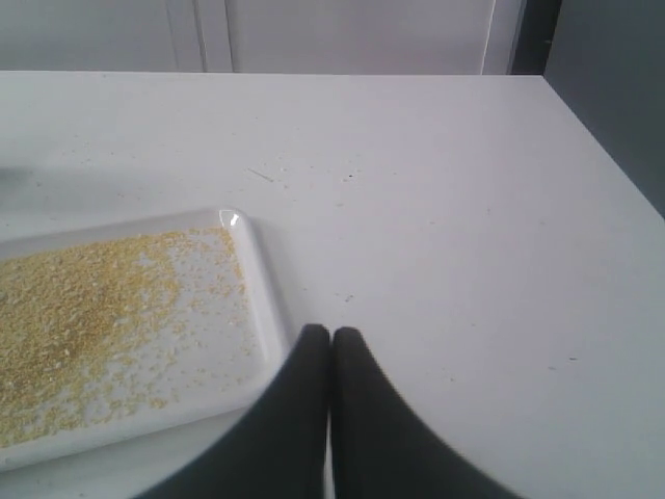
Range to the tray at pixel [261, 286]? -> 34.9 centimeters.
checking depth order, the point at [431, 157] or the point at [553, 248] nearer the camera? -> The point at [553, 248].
is the camera less than 110 centimeters away from the point at [446, 179] -> Yes.
depth of the point at [638, 423] -> 26.8 centimeters.
